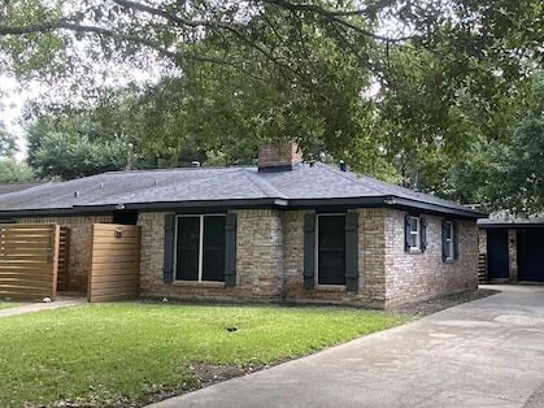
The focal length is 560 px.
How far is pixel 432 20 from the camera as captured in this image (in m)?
5.59

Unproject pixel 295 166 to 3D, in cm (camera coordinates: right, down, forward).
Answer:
(66, -102, 1549)

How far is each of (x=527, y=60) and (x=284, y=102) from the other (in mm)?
3195

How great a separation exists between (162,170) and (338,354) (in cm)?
1253

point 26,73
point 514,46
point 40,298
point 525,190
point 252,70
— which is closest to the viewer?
point 514,46

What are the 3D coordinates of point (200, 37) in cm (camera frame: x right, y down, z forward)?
(-102, -240, 813)

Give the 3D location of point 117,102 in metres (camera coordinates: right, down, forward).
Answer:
(-2.69, -1.79, 10.08)

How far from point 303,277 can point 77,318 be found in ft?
15.3

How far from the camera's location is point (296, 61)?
23.6 feet

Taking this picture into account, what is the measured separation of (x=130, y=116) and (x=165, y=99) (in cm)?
93

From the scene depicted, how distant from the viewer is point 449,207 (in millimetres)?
15088

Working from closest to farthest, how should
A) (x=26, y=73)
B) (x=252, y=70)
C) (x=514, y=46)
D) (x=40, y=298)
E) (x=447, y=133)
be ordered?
(x=514, y=46), (x=447, y=133), (x=252, y=70), (x=26, y=73), (x=40, y=298)

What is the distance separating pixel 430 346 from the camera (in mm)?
7589

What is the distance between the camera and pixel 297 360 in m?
6.73

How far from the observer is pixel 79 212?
15.0 metres

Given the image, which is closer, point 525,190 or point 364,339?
point 364,339

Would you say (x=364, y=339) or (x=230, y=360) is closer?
(x=230, y=360)

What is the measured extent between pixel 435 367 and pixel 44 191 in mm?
15605

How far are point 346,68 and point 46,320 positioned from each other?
657cm

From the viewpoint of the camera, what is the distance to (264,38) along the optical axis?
6.87 m

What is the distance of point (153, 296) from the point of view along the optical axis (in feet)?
44.6

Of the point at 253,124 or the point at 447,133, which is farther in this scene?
the point at 253,124

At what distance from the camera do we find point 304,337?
794 centimetres
